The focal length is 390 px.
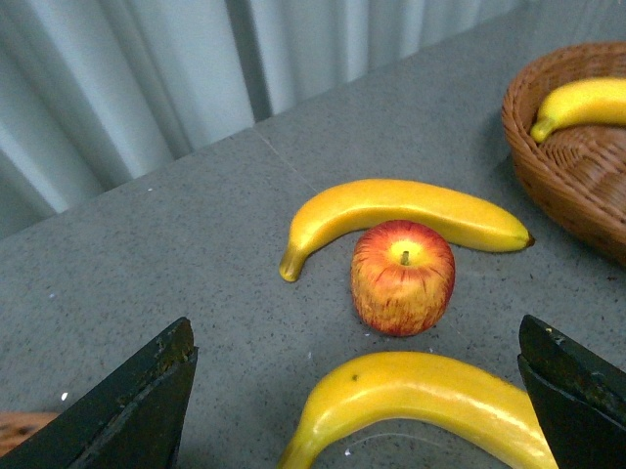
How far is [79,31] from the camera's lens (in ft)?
1.045

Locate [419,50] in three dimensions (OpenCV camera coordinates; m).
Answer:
(0.151, -0.271, 0.552)

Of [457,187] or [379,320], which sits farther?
[457,187]

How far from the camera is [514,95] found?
13.18 inches

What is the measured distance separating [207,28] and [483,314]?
1.141 feet

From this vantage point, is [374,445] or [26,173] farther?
[26,173]

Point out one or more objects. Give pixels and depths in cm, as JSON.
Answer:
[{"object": "apple", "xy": [403, 277], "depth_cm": 22.9}]

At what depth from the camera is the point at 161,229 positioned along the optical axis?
36.6 cm

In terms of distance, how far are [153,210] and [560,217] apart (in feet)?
1.194

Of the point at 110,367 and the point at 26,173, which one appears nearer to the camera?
the point at 110,367

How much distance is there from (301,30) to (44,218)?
348mm

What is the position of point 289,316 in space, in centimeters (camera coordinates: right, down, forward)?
(-1.8, 5.7, 29.3)

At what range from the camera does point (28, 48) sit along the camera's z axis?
1.089 ft

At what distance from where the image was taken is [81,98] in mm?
362

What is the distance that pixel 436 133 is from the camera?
0.421 metres

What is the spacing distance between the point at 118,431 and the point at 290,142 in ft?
1.308

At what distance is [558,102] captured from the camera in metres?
0.356

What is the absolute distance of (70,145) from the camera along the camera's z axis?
0.390 metres
